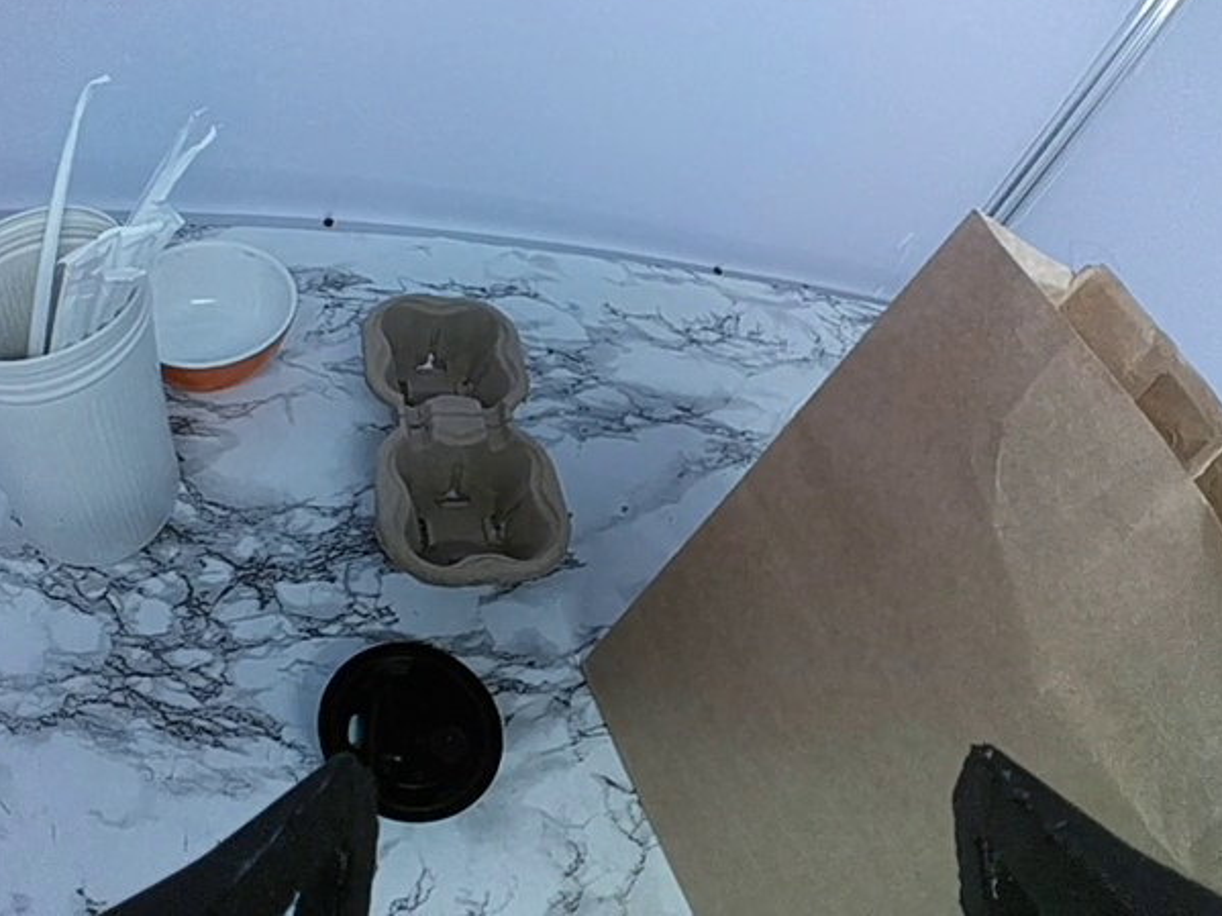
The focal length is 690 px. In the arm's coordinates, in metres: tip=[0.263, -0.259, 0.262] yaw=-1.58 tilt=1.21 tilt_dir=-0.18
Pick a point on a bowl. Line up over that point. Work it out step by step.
Bowl: at (225, 294)
Where the gripper would land: (437, 889)
Error right in the image ≈ -0.213 m
Error up in the image ≈ 0.308 m
Image right, in the arm's axes = (cos(yaw), sin(yaw)) = (cos(-1.58), sin(-1.58)) = (-0.009, -1.000)
Image up, in the arm's axes = (-sin(yaw), cos(yaw)) = (1.000, -0.009)
Move = error right × image right + error up × image up = -0.213 × (-0.009, -1.000) + 0.308 × (1.000, -0.009) = (0.310, 0.210) m
New position = tip + move = (0.263, -0.259) + (0.310, 0.210) = (0.573, -0.049) m
Distance to move = √(0.310² + 0.210²) = 0.374 m
Lined up before moving (within 0.02 m)? 0.374 ≥ 0.02, so no
